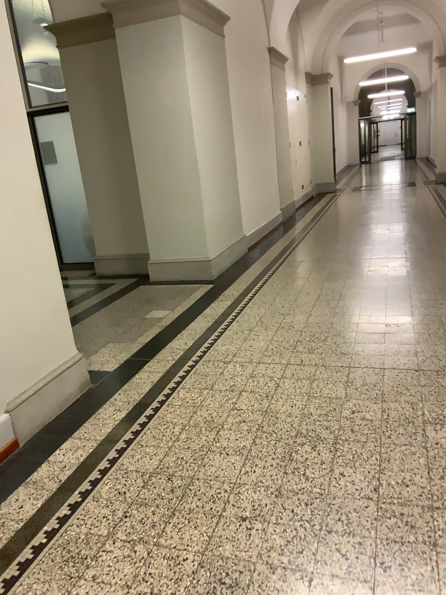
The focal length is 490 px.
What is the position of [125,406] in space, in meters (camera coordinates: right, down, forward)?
(-0.57, 0.69, 2.93)

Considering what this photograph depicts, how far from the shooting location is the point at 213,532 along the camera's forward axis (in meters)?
1.90

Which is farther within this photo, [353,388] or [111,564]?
[353,388]

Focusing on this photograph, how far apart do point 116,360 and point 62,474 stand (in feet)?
4.33

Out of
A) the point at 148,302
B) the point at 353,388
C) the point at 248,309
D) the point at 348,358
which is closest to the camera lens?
the point at 353,388

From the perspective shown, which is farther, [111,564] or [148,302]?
[148,302]

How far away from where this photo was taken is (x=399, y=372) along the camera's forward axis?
2996 millimetres

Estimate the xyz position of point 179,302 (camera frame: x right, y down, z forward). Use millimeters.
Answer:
(-424, 110, 4855)

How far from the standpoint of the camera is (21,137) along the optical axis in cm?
272

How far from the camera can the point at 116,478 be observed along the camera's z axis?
2.27 m

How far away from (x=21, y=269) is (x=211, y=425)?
4.43ft

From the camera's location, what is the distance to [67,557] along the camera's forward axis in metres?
1.86

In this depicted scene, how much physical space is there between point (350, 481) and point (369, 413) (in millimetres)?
558

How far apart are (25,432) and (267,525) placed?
58.1 inches

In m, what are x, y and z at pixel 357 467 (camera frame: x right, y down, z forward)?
(0.60, 0.78, 2.17)

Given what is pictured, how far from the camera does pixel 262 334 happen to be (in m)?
3.81

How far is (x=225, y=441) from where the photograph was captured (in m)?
2.48

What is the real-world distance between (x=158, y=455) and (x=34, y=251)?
1.34 meters

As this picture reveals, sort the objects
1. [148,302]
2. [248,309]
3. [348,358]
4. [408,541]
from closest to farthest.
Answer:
[408,541], [348,358], [248,309], [148,302]

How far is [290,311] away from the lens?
13.9ft

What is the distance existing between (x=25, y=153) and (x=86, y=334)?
1823 mm

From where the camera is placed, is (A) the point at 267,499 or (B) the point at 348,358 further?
(B) the point at 348,358

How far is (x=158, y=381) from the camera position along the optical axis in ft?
10.6
